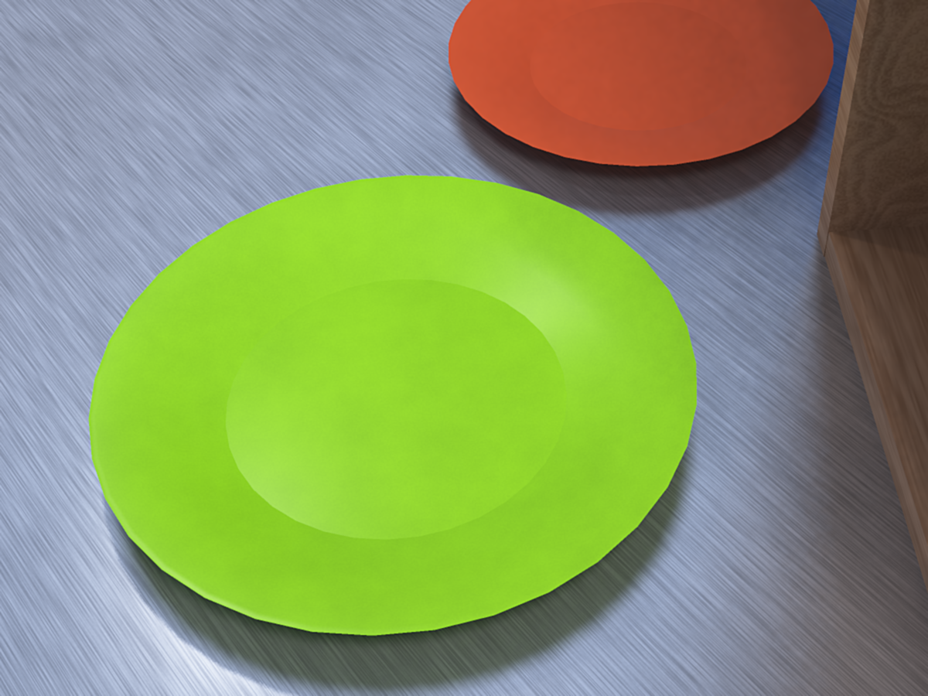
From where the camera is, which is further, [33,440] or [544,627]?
[33,440]

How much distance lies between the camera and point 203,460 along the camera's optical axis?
583 millimetres

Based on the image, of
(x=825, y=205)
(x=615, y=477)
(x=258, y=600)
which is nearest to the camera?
(x=258, y=600)

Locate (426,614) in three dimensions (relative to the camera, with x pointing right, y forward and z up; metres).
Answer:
(-0.014, 0.512, -0.098)

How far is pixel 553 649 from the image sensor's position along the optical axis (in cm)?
52.2

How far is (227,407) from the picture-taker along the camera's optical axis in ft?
1.99

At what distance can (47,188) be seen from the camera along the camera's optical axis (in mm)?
723

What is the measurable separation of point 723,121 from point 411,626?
33.5 cm

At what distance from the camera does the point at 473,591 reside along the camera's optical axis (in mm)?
521

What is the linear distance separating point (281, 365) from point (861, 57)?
0.28 metres

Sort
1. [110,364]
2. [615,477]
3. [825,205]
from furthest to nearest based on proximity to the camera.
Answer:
[825,205]
[110,364]
[615,477]

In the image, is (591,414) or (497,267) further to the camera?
(497,267)

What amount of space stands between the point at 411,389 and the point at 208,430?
8.9 centimetres

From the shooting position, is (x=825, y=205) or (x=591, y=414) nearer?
(x=591, y=414)

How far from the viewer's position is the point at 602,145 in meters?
0.70

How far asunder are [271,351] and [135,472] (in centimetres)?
9.1

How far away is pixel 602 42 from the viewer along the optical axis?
0.78 metres

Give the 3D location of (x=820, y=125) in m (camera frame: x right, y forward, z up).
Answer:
(0.184, 0.721, 0.115)

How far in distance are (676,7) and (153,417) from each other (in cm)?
39.2

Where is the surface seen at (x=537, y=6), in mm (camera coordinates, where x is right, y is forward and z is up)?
(41, 793, 194)

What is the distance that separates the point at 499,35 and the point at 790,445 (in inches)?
12.19

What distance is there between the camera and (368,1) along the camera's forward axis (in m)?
0.82

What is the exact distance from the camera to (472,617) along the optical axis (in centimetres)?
50.8
